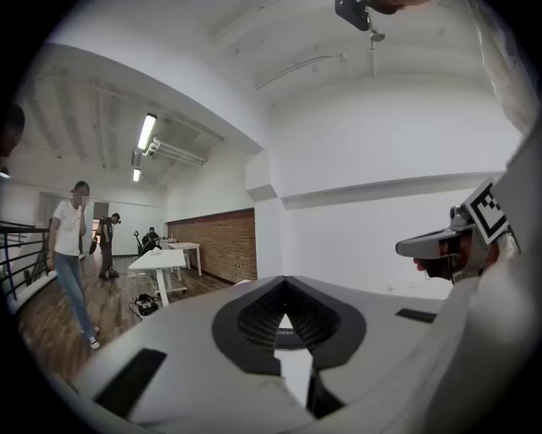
The real-world distance between the surface at (337, 185) and the surface at (262, 169) is approximately three feet.
The distance between the lens and the surface at (262, 169) is five feet.
The surface at (302, 199) is at a depth of five feet.
The z-distance from the camera to the surface at (337, 185) is four feet.
Comparing how far the surface at (290, 107) and the surface at (193, 150) are from the camera, the farther is the surface at (193, 150).
